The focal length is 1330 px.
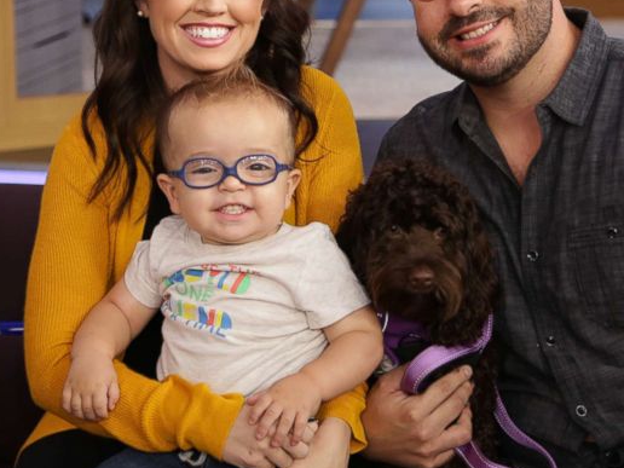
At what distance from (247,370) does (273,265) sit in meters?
0.16

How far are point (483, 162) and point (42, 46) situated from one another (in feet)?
10.5

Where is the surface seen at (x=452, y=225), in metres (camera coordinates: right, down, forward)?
(0.20, -0.01, 1.89)

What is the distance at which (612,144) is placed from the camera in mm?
1982

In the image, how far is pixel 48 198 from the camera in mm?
2140

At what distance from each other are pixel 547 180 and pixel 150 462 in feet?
2.41

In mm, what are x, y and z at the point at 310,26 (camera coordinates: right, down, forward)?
(-3, -365, 2319)

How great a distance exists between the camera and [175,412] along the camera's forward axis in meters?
1.92

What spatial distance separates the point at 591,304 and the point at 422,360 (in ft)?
0.90

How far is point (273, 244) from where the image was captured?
1.98 m

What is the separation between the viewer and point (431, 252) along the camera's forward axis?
1.85 metres

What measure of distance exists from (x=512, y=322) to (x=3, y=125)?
3201 mm

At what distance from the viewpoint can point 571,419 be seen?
204 centimetres

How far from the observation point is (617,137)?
1.98 metres

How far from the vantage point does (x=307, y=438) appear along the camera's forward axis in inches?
73.9

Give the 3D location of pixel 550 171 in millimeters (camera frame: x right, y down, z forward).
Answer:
(367, -97, 2024)

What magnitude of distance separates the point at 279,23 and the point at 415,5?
29 centimetres

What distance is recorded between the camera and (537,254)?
2.03m
